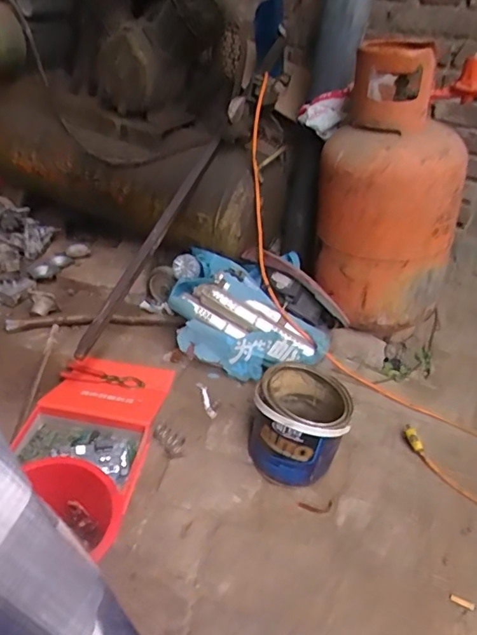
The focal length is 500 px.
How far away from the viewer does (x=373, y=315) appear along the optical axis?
1132 millimetres

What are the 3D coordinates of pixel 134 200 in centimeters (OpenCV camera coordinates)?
(-25.7, -28.8, 123.9)

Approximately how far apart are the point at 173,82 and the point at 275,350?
760 mm

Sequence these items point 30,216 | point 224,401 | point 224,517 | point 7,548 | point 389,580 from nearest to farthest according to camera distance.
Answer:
point 7,548 < point 389,580 < point 224,517 < point 224,401 < point 30,216

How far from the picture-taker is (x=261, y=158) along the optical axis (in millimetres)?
1239

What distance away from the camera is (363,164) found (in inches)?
38.69

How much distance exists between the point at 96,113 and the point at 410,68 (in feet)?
2.42

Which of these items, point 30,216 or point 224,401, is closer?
point 224,401

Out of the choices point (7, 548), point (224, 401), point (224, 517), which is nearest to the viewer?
point (7, 548)

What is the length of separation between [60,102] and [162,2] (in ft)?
1.17

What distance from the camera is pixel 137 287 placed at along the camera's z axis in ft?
4.32

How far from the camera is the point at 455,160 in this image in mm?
967

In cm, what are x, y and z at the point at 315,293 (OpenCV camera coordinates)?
(16.6, -5.1, 107.7)

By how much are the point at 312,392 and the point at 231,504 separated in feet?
0.82

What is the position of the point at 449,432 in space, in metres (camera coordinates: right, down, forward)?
(0.412, 0.224, 0.981)

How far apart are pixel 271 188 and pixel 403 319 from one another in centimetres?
48.6

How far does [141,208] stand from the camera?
1.24 meters

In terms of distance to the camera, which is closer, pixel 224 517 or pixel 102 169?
pixel 224 517

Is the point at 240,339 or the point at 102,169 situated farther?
the point at 102,169

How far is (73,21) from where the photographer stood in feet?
4.00

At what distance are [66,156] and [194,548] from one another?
0.98m

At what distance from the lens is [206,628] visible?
67.4 centimetres

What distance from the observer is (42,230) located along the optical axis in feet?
4.67
